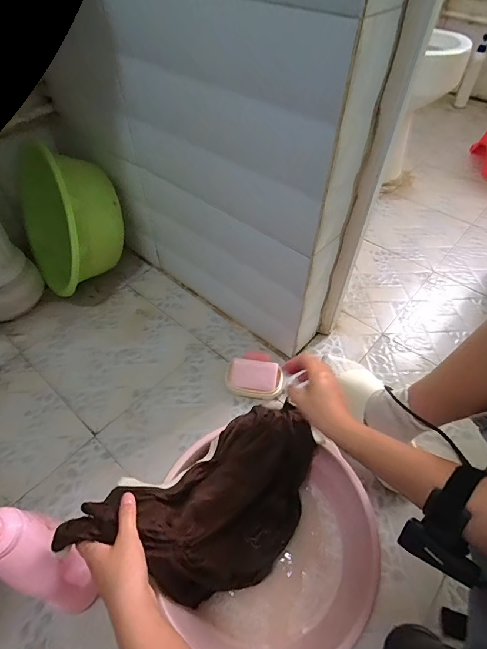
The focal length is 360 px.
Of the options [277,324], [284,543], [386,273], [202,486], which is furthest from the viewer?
[386,273]

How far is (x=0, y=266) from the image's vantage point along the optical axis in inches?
32.19

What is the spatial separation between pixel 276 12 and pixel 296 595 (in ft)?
2.487

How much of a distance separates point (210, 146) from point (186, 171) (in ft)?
0.319

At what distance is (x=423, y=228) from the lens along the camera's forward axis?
4.032 ft

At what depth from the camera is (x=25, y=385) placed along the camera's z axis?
78.5 centimetres

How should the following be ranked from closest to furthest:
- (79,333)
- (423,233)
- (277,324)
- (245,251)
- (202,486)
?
(202,486) < (245,251) < (277,324) < (79,333) < (423,233)

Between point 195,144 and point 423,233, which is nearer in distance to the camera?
point 195,144

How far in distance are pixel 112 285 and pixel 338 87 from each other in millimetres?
773

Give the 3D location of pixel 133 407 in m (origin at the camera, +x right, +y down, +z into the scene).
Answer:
(-0.228, 0.173, 0.742)

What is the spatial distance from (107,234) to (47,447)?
0.472 m

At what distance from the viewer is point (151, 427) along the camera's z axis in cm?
72.1

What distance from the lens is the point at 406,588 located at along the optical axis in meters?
0.544

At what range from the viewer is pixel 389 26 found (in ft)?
1.296

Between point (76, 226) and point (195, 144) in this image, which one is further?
point (76, 226)

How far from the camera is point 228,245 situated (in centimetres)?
74.2

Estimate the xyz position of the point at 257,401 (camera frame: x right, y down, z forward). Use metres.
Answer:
(0.029, 0.163, 0.754)

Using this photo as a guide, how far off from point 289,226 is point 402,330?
483 millimetres

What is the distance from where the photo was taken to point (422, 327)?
0.902 meters

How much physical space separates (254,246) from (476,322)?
64.1 cm

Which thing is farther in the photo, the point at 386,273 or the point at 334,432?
the point at 386,273

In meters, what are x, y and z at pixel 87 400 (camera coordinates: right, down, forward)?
(-0.327, 0.160, 0.750)

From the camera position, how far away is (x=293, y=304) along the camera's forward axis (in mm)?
709
